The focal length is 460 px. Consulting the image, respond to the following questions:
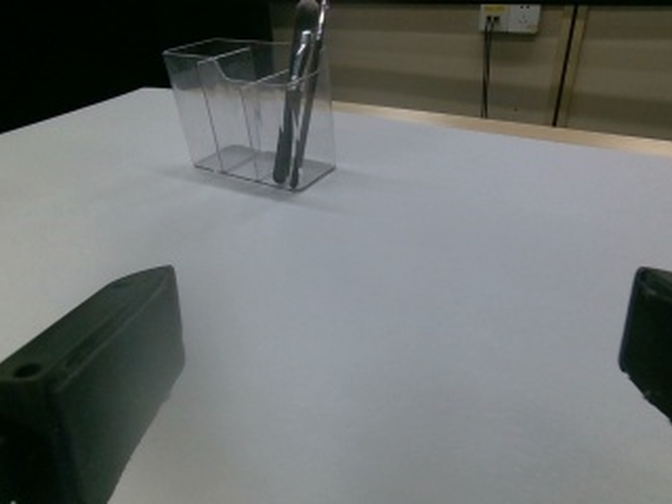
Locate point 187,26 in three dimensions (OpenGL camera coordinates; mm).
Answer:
(-358, 548, -1118)

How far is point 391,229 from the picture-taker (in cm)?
31.1

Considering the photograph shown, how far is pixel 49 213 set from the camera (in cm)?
37.2

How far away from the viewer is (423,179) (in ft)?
1.219

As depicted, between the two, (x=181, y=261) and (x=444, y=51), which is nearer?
(x=181, y=261)

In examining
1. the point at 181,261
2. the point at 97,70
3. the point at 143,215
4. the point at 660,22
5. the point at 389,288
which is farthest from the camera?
the point at 660,22

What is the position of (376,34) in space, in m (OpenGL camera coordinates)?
(0.141, 0.741, -1.544)

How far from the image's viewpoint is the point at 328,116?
14.53 inches

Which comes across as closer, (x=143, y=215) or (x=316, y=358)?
(x=316, y=358)

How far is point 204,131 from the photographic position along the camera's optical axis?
0.390 m

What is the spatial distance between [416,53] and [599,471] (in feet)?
5.104

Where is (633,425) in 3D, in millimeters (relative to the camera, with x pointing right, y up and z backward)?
(119, -69, -175)

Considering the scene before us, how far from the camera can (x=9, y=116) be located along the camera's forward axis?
81.9 centimetres

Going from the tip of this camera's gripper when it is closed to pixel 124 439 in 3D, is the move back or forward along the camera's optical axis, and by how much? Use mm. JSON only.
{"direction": "back", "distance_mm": 41}

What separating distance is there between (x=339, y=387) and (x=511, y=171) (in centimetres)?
25.4

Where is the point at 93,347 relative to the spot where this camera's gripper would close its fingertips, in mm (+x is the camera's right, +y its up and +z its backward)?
(-48, -7, 47)

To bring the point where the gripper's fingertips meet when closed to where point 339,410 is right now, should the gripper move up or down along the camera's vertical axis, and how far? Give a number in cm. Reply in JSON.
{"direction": "down", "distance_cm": 6.2}

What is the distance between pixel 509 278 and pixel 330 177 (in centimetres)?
18.3

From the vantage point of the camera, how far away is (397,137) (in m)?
0.450

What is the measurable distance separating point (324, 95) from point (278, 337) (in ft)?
0.677

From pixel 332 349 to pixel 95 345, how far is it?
0.167 m

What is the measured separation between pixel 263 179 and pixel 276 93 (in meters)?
0.078

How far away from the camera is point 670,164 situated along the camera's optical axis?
0.359 metres

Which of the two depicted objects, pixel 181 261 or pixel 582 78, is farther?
pixel 582 78

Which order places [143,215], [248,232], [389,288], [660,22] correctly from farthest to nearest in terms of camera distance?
1. [660,22]
2. [143,215]
3. [248,232]
4. [389,288]

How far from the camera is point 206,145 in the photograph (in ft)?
1.308

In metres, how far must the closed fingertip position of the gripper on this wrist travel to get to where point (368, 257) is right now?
0.176
